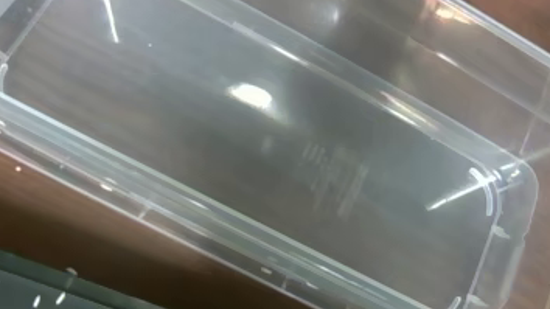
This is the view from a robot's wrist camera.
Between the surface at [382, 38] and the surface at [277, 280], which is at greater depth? The surface at [382, 38].
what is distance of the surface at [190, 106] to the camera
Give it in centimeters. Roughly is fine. 29 cm.
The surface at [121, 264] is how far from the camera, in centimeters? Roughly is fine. 26 cm.
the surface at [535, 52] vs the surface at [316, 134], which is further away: The surface at [316, 134].
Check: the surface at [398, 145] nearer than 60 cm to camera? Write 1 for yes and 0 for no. 1
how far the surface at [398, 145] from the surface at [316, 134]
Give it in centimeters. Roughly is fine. 5 cm.
